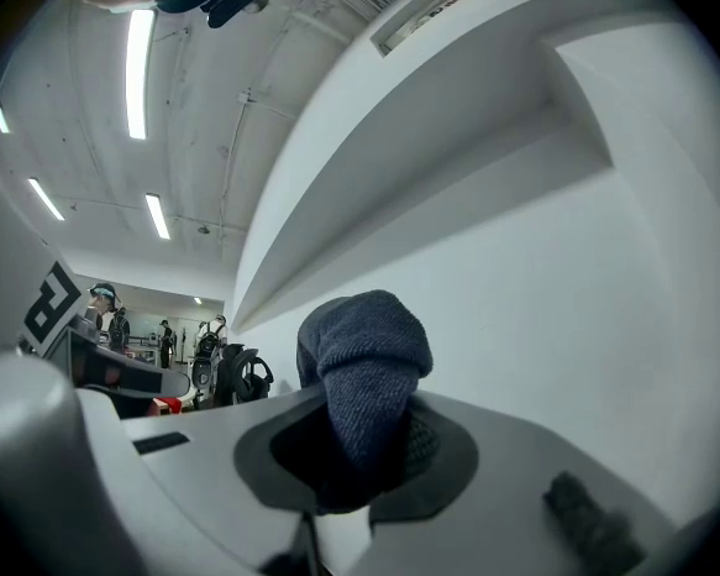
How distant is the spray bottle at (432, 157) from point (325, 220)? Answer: No spray bottle in view, so I can't say.
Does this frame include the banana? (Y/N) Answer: N
Locate a dark blue knitted cloth and estimate the distance from the camera (cm). Answer: (364, 351), 7.6 cm
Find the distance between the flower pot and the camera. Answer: The camera can't see the flower pot from here.
Straight-line distance, point (273, 362) to point (222, 283)? Answer: Around 360.8 cm.
